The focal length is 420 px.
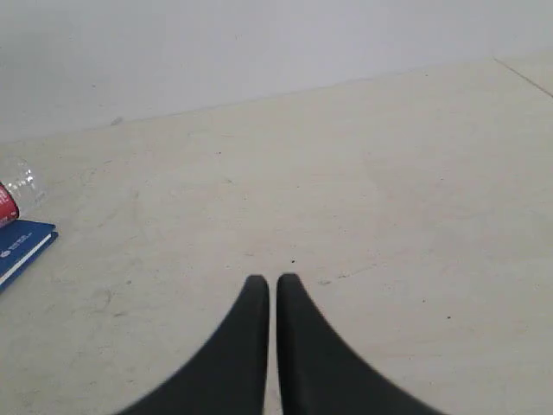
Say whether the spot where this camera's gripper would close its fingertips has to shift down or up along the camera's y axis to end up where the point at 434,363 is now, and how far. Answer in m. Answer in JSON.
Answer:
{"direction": "down", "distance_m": 0.083}

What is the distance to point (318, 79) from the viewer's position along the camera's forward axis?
0.68 metres

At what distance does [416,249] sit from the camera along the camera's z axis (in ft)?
1.23

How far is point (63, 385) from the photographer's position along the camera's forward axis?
317mm

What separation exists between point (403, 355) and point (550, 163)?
0.939 ft

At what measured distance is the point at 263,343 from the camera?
0.08 metres

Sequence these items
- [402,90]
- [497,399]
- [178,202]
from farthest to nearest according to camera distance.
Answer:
[402,90]
[178,202]
[497,399]

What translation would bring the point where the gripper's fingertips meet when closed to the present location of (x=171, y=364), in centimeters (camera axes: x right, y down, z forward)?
(-7.6, 9.7, 19.8)

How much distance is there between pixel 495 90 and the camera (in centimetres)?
60.3

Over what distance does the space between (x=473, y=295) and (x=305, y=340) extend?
290 millimetres

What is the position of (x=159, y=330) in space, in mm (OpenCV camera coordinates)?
(-93, 113, 345)

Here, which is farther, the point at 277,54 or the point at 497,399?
the point at 277,54

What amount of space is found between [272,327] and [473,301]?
272mm

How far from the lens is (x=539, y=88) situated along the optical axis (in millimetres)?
591

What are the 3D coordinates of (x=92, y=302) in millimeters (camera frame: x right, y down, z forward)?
(-162, 99, 382)

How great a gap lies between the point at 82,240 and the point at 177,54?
320mm

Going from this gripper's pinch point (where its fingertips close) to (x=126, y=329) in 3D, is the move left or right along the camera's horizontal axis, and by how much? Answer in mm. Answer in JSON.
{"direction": "left", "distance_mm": 121}

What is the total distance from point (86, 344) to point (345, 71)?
529 mm

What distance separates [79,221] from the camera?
1.600 ft

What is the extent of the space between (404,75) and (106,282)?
54.7 cm

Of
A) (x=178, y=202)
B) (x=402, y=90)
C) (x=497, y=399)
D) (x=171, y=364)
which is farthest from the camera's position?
(x=402, y=90)

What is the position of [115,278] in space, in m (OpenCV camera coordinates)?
(-0.150, 0.083, 0.403)

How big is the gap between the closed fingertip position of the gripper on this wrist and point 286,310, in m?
0.03

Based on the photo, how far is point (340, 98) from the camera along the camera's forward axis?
2.169ft

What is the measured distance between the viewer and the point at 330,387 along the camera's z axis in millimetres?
66

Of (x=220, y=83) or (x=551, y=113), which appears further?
(x=220, y=83)

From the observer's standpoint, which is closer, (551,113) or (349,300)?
(349,300)
